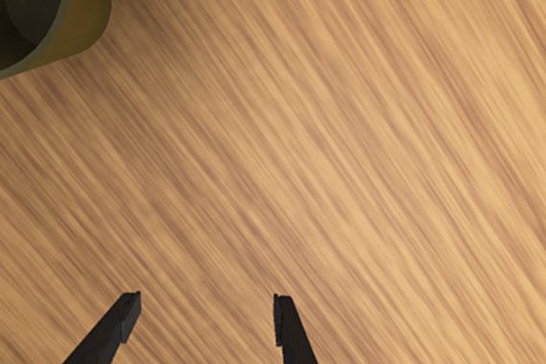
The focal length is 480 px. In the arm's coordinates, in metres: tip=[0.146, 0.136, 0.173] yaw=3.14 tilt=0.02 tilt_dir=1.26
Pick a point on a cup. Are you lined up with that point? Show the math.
Cup: at (12, 16)
Spot straight below the gripper: (233, 172)
Gap right in the picture ≈ -0.116 m
Gap up in the picture ≈ 0.082 m
Picture right, in the arm's axes = (cos(yaw), sin(yaw)) = (cos(3.14), sin(3.14)) = (-1.000, 0.002)
Picture up, in the arm's axes = (-sin(yaw), cos(yaw)) = (-0.002, -1.000)
Move = gap right * picture right + gap up * picture up = -0.116 * (-1.000, 0.002) + 0.082 * (-0.002, -1.000) = (0.116, -0.082) m
Target = tip + move = (0.146, 0.136) + (0.116, -0.082) = (0.262, 0.054) m
Distance to move = sqrt(0.116^2 + (-0.082)^2) = 0.142 m
Lined up (within 0.02 m)? 0.142 >= 0.02, so no
